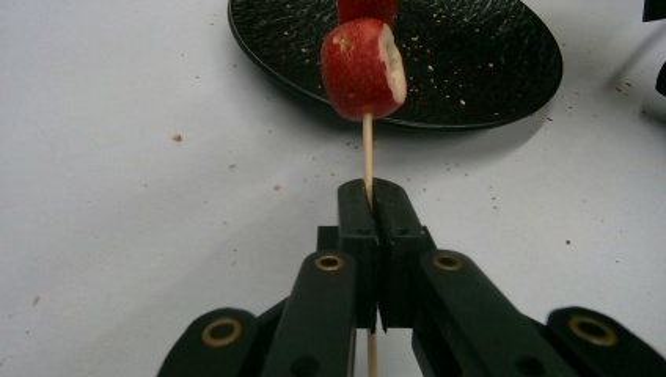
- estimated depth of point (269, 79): 7.8 inches
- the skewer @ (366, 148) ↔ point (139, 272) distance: 3.8 inches
